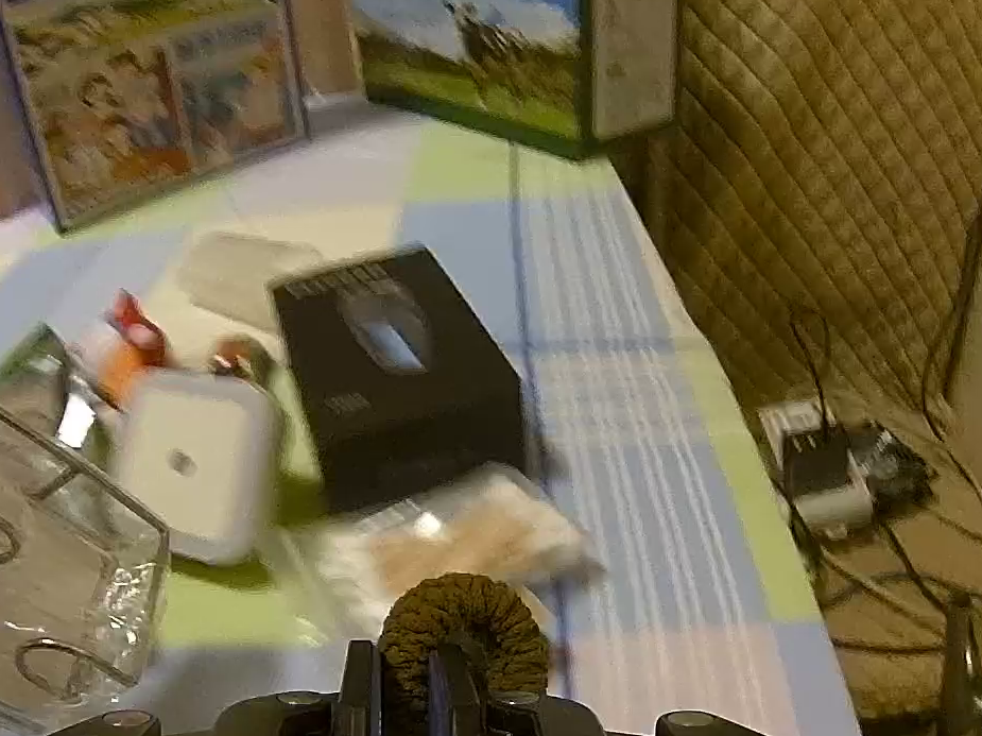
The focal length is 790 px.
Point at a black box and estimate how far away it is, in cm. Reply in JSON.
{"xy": [412, 397], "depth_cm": 28.5}
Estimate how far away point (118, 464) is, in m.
0.295
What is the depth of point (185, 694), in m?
0.250
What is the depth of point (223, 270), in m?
0.415
